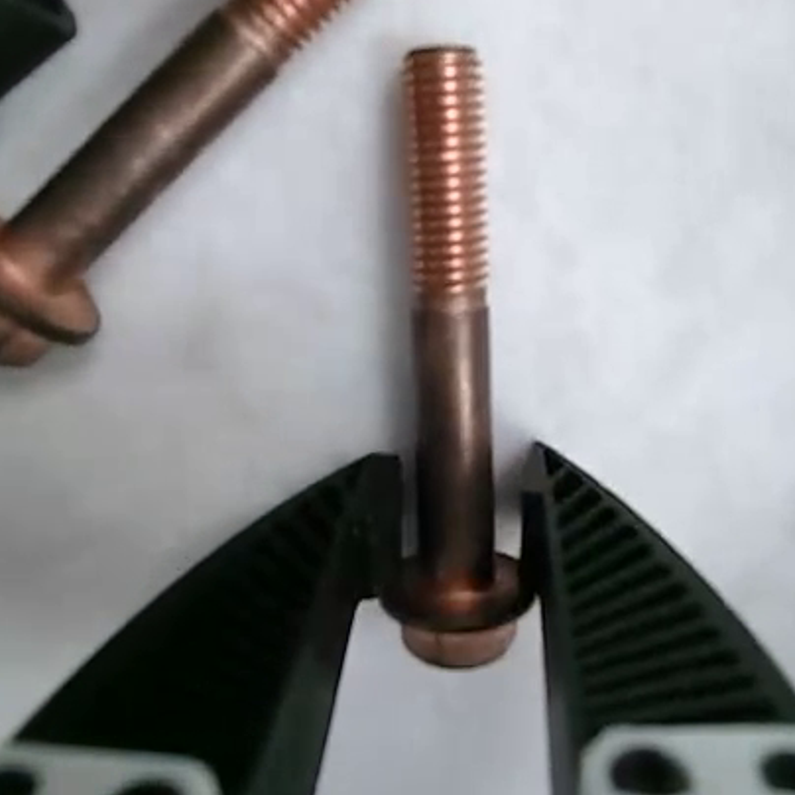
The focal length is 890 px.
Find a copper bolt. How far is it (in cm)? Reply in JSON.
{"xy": [461, 605], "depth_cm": 12.0}
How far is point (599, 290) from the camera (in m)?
0.121
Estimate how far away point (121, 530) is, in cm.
13.5
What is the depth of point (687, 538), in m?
0.135
